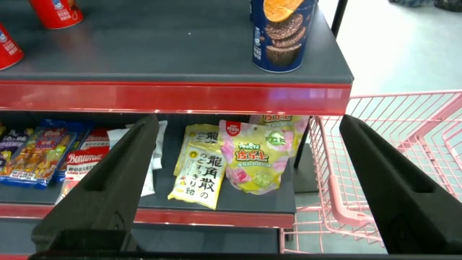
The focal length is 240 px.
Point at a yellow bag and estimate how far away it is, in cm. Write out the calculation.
Position in the image: (199, 179)
Opposite edges: (191, 202), (206, 143)
Span in the image = sqrt((206 - 191)^2 + (202 - 143)^2) = 61 px
Actual span: about 17.5 cm
Distance = focal length * actual span / span in the image = 240 * 17.5 / 61 = 68.9 cm
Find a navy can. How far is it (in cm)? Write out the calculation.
Position in the image: (281, 16)
Opposite edges: (254, 36), (306, 36)
Span in the image = 306 - 254 = 52 px
Actual span: about 5.8 cm
Distance = focal length * actual span / span in the image = 240 * 5.8 / 52 = 26.8 cm
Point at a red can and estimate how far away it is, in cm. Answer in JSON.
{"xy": [60, 14], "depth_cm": 39.7}
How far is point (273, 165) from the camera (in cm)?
55.5
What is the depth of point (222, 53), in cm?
33.1
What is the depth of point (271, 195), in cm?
62.7
